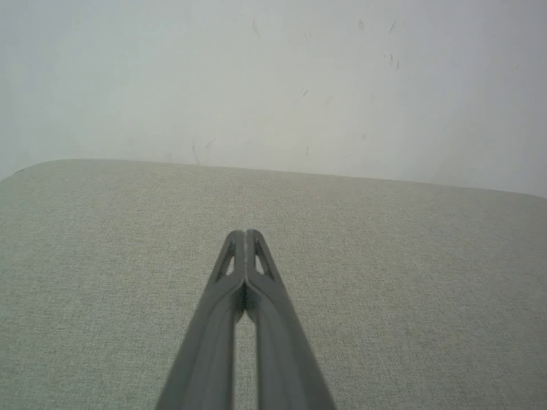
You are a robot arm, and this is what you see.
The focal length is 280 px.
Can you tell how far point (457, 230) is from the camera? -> From the lens, point (457, 230) is about 37.3 cm away.
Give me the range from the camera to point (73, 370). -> Seen from the camera, point (73, 370) lies at a depth of 17.6 cm.
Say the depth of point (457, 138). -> The z-distance from the camera to point (457, 138) is 67.7 cm.
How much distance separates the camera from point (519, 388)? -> Seen from the camera, point (519, 388) lies at a depth of 21.1 cm.
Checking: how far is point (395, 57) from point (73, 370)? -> Between point (395, 57) and point (73, 370), the distance is 67.9 cm.
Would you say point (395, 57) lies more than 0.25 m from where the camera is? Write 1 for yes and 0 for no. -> 1
